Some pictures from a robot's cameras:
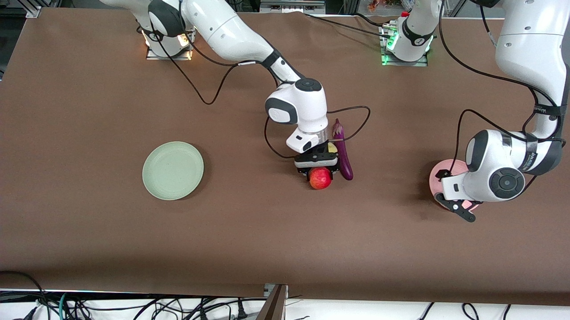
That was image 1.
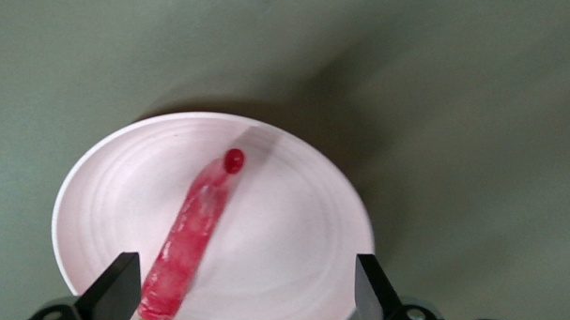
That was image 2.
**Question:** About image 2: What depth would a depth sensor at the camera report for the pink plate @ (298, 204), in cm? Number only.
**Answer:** 22.5

